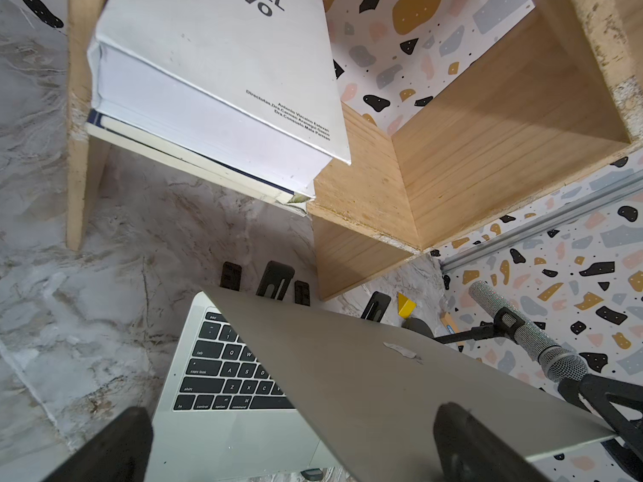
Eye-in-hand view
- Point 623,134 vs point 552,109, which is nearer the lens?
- Point 623,134.
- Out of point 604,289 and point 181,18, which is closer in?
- Point 181,18.
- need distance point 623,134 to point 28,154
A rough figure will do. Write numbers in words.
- Sixty-one centimetres.
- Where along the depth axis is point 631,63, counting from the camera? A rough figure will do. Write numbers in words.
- Twenty centimetres.
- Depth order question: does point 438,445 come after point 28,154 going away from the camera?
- No.
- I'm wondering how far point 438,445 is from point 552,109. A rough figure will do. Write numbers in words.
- Thirty-five centimetres.
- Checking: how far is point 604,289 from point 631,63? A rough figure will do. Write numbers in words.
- Sixty-six centimetres.
